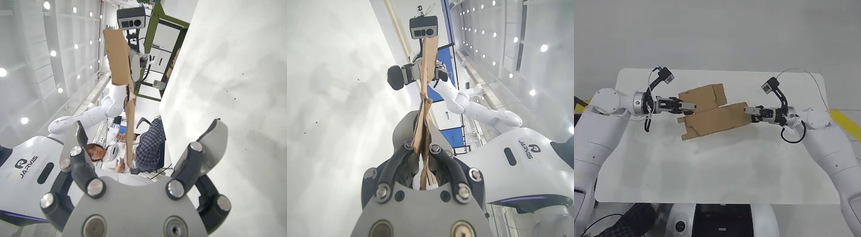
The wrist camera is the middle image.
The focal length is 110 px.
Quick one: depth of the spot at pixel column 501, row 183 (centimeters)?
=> The depth is 34.2 centimeters.
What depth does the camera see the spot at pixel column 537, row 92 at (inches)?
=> The spot at pixel column 537, row 92 sits about 133.6 inches away.
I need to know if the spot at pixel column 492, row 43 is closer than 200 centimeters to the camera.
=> No
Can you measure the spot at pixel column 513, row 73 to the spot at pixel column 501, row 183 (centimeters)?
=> Close to 559.9 centimeters.
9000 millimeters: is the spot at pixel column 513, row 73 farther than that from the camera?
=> No
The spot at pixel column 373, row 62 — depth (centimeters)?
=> Its depth is about 42.0 centimeters.
